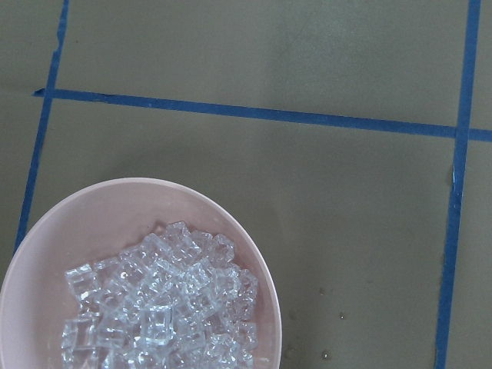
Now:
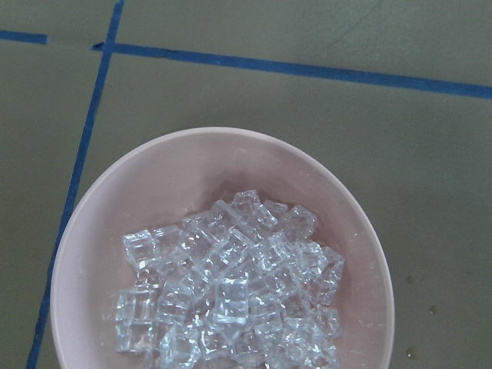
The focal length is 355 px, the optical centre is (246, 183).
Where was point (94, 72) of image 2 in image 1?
[36, 117]
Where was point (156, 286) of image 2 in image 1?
[97, 314]
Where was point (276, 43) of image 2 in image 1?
[200, 87]
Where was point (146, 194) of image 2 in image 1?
[83, 233]
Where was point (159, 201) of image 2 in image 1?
[97, 237]
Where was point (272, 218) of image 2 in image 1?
[196, 248]
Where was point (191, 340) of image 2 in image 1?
[129, 361]
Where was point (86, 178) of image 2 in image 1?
[32, 217]
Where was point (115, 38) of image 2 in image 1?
[55, 84]
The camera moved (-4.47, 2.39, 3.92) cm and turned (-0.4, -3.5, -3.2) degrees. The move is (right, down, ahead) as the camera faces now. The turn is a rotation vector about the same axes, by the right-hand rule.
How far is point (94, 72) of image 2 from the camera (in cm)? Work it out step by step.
Match in image 1: (36, 117)
Lens distortion: small
Without the rotation = (36, 117) rotated by (0.4, 3.5, 3.2) degrees = (68, 106)
Disparity in y = 106 - 72 = 34 px
Pixels from centre = 106 - 183 = -77 px
Depth = (focal length * move down - pixels from centre * move ahead) / disparity = (355 * 2.39 - (-77) * 3.92) / 34 = (848.45 - (-301.84)) / 34 = 1150.29 / 34 = 33.8 cm
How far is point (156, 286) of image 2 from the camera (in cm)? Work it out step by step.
Match in image 1: (97, 314)
Lens distortion: small
Without the rotation = (97, 314) rotated by (0.4, 3.5, 3.2) degrees = (115, 300)
Disparity in x = 115 - 156 = -41 px
Pixels from centre = 115 - 246 = -131 px
Depth = (focal length * move right - pixels from centre * move ahead) / disparity = (355 * (-4.47) - (-131) * 3.92) / (-41) = (-1586.85 - (-513.52)) / (-41) = -1073.33 / (-41) = 26.2 cm
